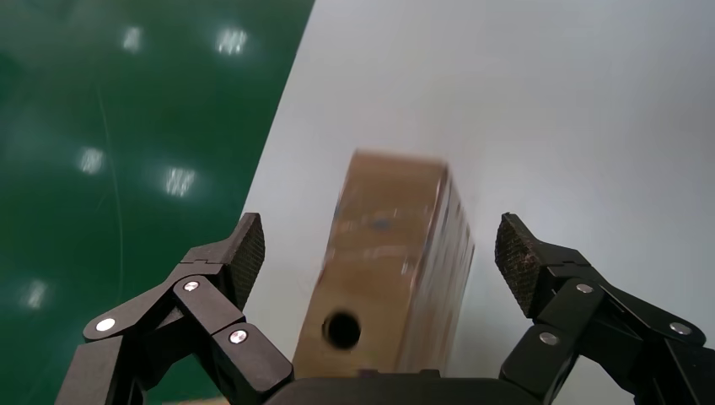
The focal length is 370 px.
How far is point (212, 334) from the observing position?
0.284 feet

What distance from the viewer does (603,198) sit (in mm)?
339

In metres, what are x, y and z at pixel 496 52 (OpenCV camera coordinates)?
(0.155, -0.173, 0.410)

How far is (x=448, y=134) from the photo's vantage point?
0.405 metres

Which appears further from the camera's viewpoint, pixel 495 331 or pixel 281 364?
pixel 495 331

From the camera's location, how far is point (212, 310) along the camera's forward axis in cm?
9.5

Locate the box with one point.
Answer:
(389, 270)

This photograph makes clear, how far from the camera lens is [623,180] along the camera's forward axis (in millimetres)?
339

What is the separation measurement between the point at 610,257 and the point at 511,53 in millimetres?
236

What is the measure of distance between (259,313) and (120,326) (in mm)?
354

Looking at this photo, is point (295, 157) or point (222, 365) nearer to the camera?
point (222, 365)

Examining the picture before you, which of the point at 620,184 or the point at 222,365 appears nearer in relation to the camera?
the point at 222,365

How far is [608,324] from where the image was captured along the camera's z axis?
0.099 metres

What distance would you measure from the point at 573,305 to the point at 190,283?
0.352ft

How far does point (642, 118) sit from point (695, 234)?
116mm

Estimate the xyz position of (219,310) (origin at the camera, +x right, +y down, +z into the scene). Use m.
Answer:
(-0.036, 0.027, 0.095)

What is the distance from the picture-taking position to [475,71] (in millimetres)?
413

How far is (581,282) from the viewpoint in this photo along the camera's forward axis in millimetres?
107
